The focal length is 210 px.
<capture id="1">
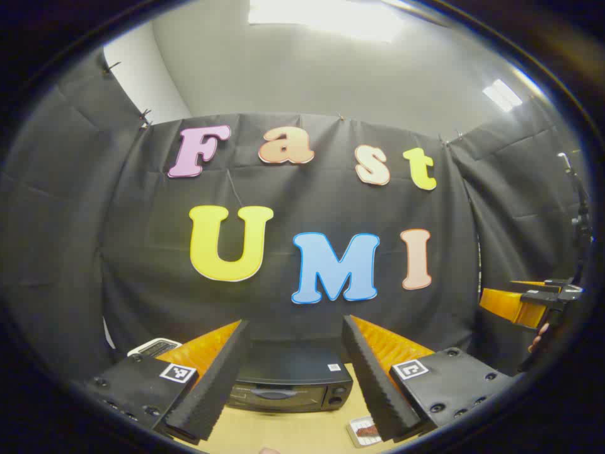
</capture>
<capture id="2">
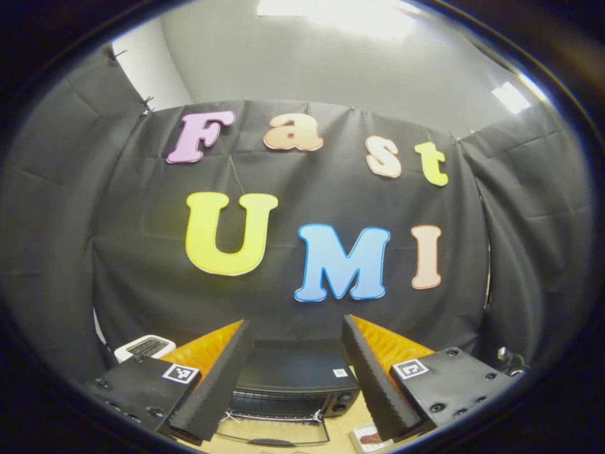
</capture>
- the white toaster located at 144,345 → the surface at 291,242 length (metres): 0.665
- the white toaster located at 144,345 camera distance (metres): 0.366
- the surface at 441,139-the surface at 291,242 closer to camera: surface at 291,242
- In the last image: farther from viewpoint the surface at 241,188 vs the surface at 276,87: surface at 276,87
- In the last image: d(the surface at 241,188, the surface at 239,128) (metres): 0.342
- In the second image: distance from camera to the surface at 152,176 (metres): 0.677
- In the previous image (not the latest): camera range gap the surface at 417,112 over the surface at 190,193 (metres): 0.858
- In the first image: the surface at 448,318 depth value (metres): 0.793
